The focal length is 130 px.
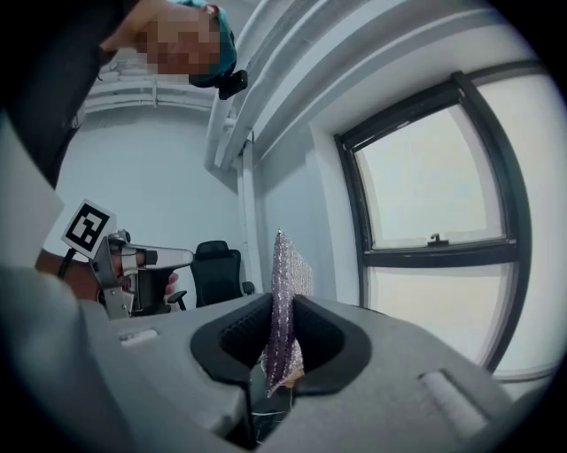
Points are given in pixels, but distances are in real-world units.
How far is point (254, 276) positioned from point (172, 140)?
1833 millimetres

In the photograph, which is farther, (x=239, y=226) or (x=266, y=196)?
(x=239, y=226)

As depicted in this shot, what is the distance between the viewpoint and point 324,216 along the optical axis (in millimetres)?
681

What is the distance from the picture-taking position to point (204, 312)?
2.43 inches

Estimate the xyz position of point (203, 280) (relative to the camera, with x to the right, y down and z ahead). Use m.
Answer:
(-0.800, 0.515, 1.139)

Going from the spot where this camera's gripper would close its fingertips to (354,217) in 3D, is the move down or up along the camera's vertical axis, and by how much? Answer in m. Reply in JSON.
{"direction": "up", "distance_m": 0.120}

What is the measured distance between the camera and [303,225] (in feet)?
2.835

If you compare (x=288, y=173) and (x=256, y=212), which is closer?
(x=288, y=173)

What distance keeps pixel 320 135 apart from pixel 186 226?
4.774 ft

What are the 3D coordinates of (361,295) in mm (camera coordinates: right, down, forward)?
(502, 447, 745)

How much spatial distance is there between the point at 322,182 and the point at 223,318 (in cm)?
72.3

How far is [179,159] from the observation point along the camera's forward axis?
120.0 cm

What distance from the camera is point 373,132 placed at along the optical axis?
0.645 metres

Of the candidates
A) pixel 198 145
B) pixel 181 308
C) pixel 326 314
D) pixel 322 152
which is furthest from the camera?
pixel 198 145

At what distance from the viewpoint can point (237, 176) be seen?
1277mm

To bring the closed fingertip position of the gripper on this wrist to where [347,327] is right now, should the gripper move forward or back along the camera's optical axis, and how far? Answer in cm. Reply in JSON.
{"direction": "back", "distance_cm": 5.3}

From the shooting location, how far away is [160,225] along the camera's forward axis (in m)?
1.049

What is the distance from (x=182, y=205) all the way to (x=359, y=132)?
1.713 metres

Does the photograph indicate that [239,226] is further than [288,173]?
Yes

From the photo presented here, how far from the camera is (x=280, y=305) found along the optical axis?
9.8 centimetres

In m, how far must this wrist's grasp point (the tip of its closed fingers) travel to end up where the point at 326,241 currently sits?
0.611

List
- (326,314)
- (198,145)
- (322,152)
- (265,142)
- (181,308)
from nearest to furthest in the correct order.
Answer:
(326,314) < (322,152) < (181,308) < (265,142) < (198,145)

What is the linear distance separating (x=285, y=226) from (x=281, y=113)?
0.896 meters

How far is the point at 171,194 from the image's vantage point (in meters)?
1.137

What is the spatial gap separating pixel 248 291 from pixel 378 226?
99.2 centimetres

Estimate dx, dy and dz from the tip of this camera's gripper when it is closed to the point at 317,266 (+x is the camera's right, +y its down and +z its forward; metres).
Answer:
(0.201, 0.181, 0.658)

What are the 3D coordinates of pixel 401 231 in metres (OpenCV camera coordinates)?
(0.689, 0.022, 0.639)
